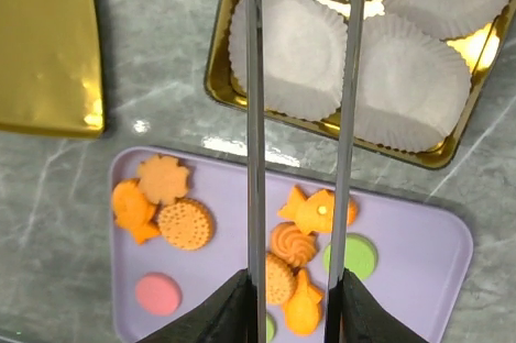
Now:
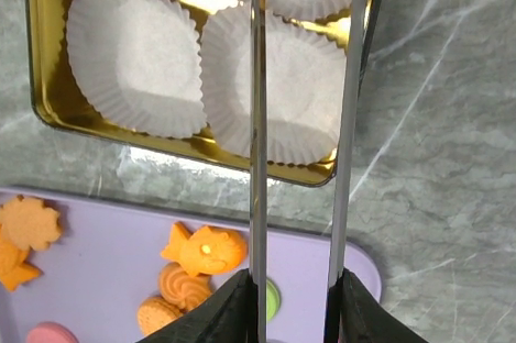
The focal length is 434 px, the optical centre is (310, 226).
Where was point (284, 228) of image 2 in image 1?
[389, 195]
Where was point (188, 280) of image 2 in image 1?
[299, 238]
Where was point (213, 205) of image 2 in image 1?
[329, 172]
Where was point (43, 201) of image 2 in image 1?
[178, 160]
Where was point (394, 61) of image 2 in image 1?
[508, 55]
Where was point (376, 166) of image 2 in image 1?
[480, 146]
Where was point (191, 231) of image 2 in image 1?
[308, 194]
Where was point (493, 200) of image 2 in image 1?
out of view
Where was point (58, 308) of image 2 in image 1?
[169, 260]
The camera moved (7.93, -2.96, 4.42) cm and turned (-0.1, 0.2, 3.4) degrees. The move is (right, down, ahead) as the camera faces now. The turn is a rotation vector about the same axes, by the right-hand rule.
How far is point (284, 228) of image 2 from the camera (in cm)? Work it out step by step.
Match in image 1: (389, 195)
Lens distortion: small
Without the rotation = (389, 195) rotated by (0.1, -0.2, -3.4) degrees = (385, 190)
Disparity in x = 385 - 284 = 101 px
Pixels from centre = 385 - 310 = 75 px
Depth = (focal length * move right - pixels from centre * move ahead) / disparity = (434 * 7.93 - 75 * 4.42) / 101 = (3441.62 - 331.5) / 101 = 3110.12 / 101 = 30.8 cm
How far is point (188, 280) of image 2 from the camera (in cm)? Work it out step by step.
Match in image 1: (299, 238)
Lens distortion: small
Without the rotation = (299, 238) rotated by (0.1, -0.2, -3.4) degrees = (298, 238)
Disparity in x = 298 - 188 = 110 px
Pixels from centre = 298 - 310 = -12 px
Depth = (focal length * move right - pixels from centre * move ahead) / disparity = (434 * 7.93 - (-12) * 4.42) / 110 = (3441.62 - (-53.04)) / 110 = 3494.66 / 110 = 31.8 cm
